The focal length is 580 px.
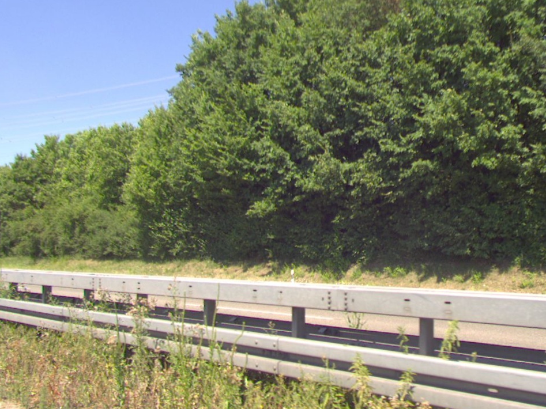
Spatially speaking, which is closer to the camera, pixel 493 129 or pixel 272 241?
pixel 493 129

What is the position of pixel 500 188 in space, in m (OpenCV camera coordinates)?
(10.08, -0.73, 24.80)

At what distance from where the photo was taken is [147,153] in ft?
157

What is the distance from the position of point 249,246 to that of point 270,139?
25.7 ft

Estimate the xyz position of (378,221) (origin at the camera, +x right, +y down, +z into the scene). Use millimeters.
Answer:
(5865, 901, 31498)

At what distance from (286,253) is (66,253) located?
31.5 m

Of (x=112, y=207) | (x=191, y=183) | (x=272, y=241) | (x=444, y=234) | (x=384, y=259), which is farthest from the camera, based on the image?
(x=112, y=207)

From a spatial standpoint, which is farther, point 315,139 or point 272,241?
point 272,241

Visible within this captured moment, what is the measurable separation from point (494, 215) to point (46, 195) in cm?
5618

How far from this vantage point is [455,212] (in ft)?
89.6

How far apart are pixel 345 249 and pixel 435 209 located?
615cm

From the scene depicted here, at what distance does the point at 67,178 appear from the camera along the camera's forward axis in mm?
69911

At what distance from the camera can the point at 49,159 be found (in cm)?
7415

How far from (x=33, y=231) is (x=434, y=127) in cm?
5153

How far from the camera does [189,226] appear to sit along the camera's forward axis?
144 ft

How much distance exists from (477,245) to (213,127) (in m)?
18.2

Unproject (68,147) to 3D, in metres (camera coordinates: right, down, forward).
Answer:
(-25.47, -6.78, 75.20)

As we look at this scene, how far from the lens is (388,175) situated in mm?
28986

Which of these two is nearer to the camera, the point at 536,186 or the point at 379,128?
the point at 536,186

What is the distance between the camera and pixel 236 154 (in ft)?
118

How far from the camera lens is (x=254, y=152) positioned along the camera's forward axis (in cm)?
3569

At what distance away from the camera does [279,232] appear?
3673cm

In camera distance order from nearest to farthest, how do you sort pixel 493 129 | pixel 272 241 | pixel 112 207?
pixel 493 129 → pixel 272 241 → pixel 112 207
